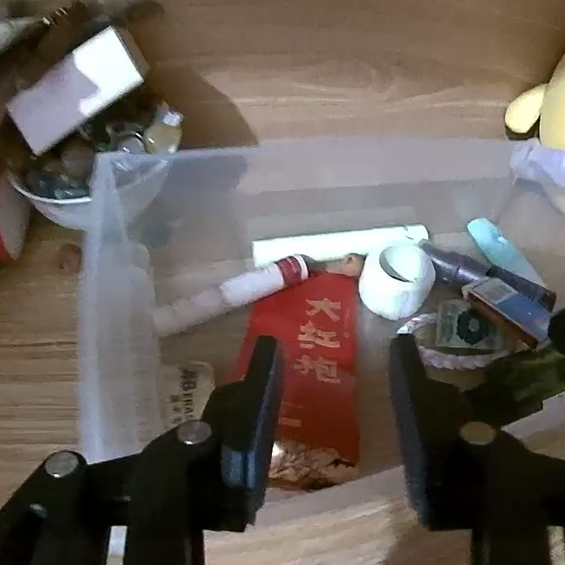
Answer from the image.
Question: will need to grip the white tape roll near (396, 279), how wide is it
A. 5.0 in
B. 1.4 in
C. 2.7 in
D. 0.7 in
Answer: B.

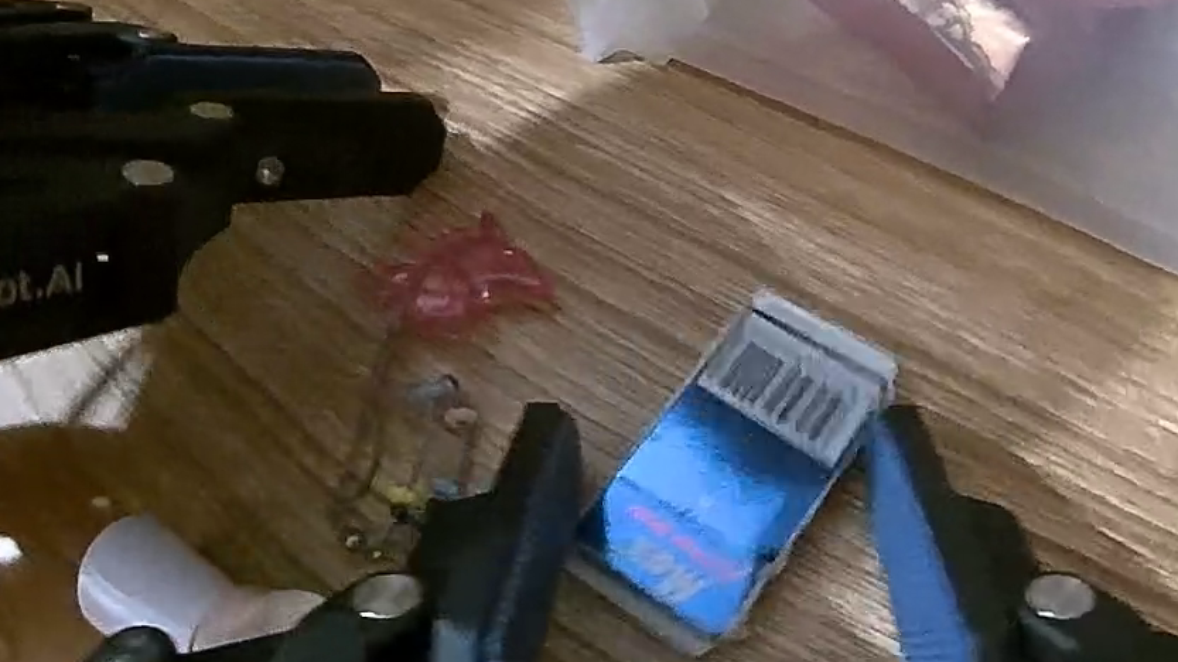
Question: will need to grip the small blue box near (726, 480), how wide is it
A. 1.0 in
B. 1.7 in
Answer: A.

